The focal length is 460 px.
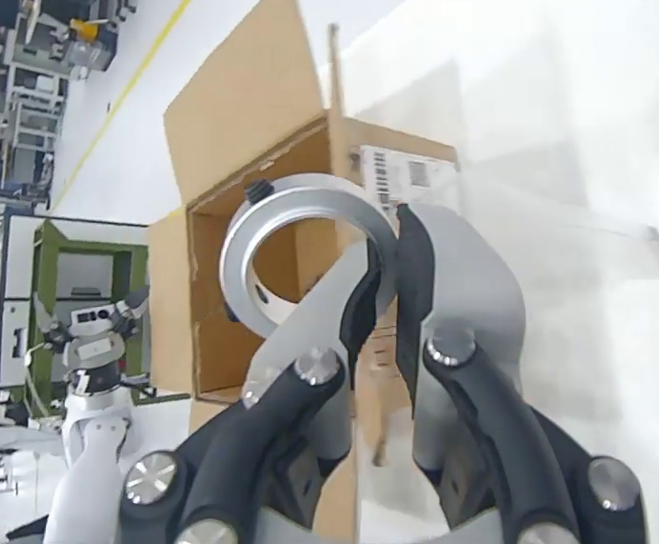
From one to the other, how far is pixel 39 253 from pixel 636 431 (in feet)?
6.68

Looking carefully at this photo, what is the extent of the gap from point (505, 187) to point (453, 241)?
0.33m

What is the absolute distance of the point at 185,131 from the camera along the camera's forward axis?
21.57 inches

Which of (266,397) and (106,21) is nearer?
(266,397)

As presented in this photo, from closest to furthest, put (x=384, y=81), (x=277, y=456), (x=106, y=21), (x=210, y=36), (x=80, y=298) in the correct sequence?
(x=277, y=456) < (x=384, y=81) < (x=80, y=298) < (x=210, y=36) < (x=106, y=21)

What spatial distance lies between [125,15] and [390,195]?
4.45 metres

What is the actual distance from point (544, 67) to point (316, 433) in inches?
15.64

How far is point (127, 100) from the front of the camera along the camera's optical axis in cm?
378.2

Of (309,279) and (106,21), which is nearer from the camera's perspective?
(309,279)

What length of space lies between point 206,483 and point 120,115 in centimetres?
443.6

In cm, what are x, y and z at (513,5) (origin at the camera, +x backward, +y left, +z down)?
(-38.6, -16.9, -25.1)

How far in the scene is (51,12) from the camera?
3.76m

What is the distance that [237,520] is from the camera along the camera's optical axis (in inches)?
2.55

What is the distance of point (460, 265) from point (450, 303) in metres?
0.01

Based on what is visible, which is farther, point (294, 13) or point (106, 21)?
point (106, 21)

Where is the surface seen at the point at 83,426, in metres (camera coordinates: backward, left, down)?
(-0.694, 0.350, 0.218)

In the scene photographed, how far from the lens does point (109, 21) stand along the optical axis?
3867 mm

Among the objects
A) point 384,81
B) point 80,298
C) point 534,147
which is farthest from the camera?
point 80,298

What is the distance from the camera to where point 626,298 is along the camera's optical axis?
12.51 inches

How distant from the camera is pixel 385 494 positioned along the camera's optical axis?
54.3cm

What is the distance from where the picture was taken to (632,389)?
0.32 metres

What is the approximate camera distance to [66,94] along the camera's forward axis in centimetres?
506.1

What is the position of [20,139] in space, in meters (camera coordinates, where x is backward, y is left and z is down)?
(-5.133, 3.341, -1.430)
